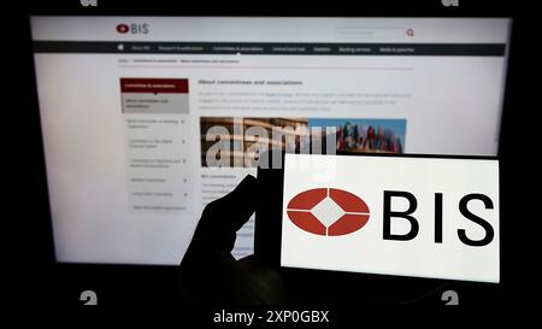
- What would a ruler say the smartphone near <382, 218> is, lengthwise? Answer in centimetres. Roughly is fine.
- 14 cm.
- In the real world, how wide is the smartphone near <382, 218>? Answer in centimetres. Roughly is fine.
- 8 cm.
- i need the depth for the smartphone near <382, 218>
Answer in centimetres. Roughly is fine.
- 34 cm.
